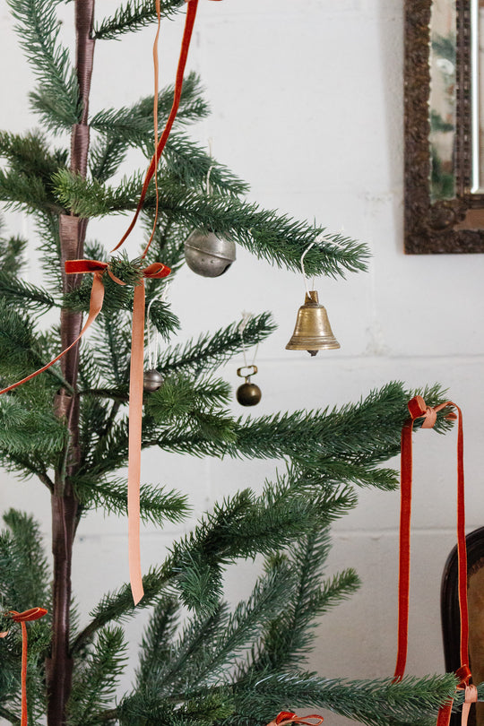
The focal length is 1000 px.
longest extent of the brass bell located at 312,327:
6.3 centimetres
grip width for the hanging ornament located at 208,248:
4.6 centimetres
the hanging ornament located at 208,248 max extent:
12.6 centimetres
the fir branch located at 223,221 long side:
26.6 centimetres
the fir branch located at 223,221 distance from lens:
83.0 centimetres
